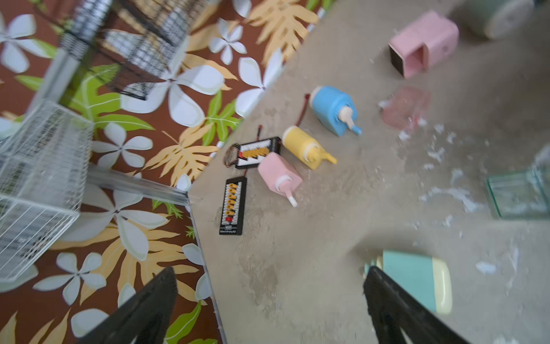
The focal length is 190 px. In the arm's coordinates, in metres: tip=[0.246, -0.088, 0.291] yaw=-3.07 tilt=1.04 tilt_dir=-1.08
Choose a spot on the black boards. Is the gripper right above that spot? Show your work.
Black boards: at (234, 205)
Going straight down, the gripper lands at: (375, 268)
Offset right in the image ≈ -0.308 m
Offset up in the image ≈ 0.138 m
Image right, in the arm's axes = (cos(yaw), sin(yaw)) = (cos(-3.07), sin(-3.07)) = (-0.997, -0.072)
Image up, in the arm's axes = (-sin(yaw), cos(yaw)) = (0.072, -0.997)
Move = offset right × image right + offset up × image up = -0.308 × (-0.997, -0.072) + 0.138 × (0.072, -0.997) = (0.317, -0.115) m
New position = tip + move = (0.246, -0.088) + (0.317, -0.115) = (0.563, -0.203) m
Distance to move = √(0.317² + (-0.115)²) = 0.337 m
Lined up (within 0.02 m)? 0.337 ≥ 0.02, so no
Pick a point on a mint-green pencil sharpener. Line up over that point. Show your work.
Mint-green pencil sharpener: at (416, 280)
Going straight down, the gripper lands at: (375, 268)
Offset right in the image ≈ 0.054 m
Offset up in the image ≈ -0.009 m
Image right, in the arm's axes = (cos(yaw), sin(yaw)) = (cos(-3.07), sin(-3.07)) = (-0.997, -0.072)
Image up, in the arm's axes = (-sin(yaw), cos(yaw)) = (0.072, -0.997)
Move = offset right × image right + offset up × image up = 0.054 × (-0.997, -0.072) + (-0.009) × (0.072, -0.997) = (-0.054, 0.005) m
New position = tip + move = (0.246, -0.088) + (-0.054, 0.005) = (0.192, -0.083) m
Distance to move = √((-0.054)² + 0.005²) = 0.054 m
Lined up before the move (within 0.02 m)? 0.054 ≥ 0.02, so no
